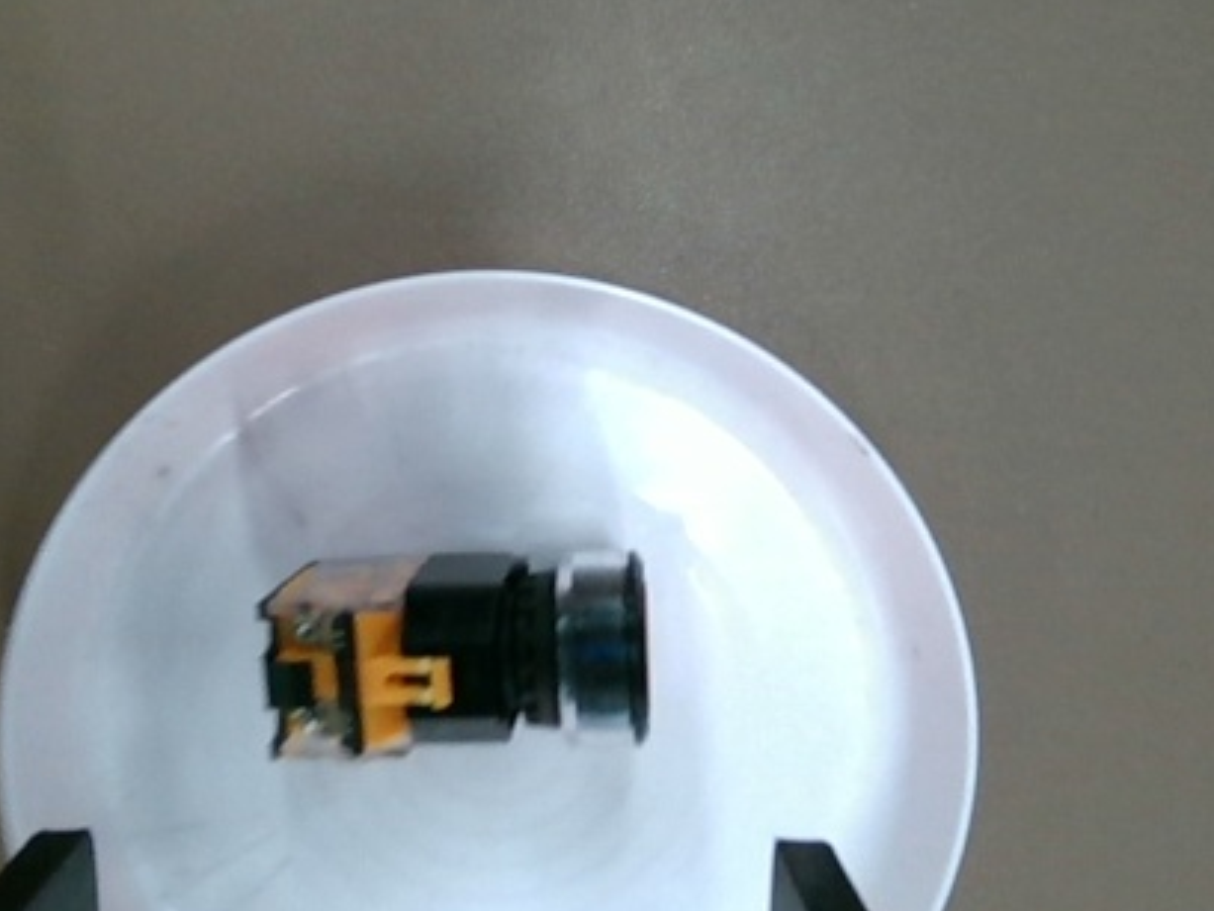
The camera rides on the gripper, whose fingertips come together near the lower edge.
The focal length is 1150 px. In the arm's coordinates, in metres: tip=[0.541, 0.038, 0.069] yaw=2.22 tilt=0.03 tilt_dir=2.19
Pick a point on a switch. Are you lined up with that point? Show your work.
Switch: at (458, 654)
Going straight down, the gripper lands at: (451, 763)
Offset right in the image ≈ 0.001 m
Offset up in the image ≈ 0.022 m
Image right, in the arm's axes = (cos(yaw), sin(yaw)) = (cos(2.22), sin(2.22)) = (-0.605, 0.797)
Image up, in the arm's axes = (-sin(yaw), cos(yaw)) = (-0.797, -0.605)
Move = offset right × image right + offset up × image up = 0.001 × (-0.605, 0.797) + 0.022 × (-0.797, -0.605) = (-0.018, -0.013) m
New position = tip + move = (0.541, 0.038) + (-0.018, -0.013) = (0.523, 0.025) m
Length of the move = √((-0.018)² + (-0.013)²) = 0.022 m
Lined up (within 0.02 m)? 0.022 ≥ 0.02, so no
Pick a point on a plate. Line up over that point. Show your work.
Plate: at (811, 505)
Going straight down, the gripper lands at: (451, 763)
Offset right in the image ≈ 0.069 m
Offset up in the image ≈ 0.042 m
Image right, in the arm's axes = (cos(yaw), sin(yaw)) = (cos(2.22), sin(2.22)) = (-0.605, 0.797)
Image up, in the arm's axes = (-sin(yaw), cos(yaw)) = (-0.797, -0.605)
Move = offset right × image right + offset up × image up = 0.069 × (-0.605, 0.797) + 0.042 × (-0.797, -0.605) = (-0.075, 0.030) m
New position = tip + move = (0.541, 0.038) + (-0.075, 0.030) = (0.466, 0.068) m
Length of the move = √((-0.075)² + 0.030²) = 0.081 m
Lined up to begin with (within 0.02 m)? 0.081 ≥ 0.02, so no
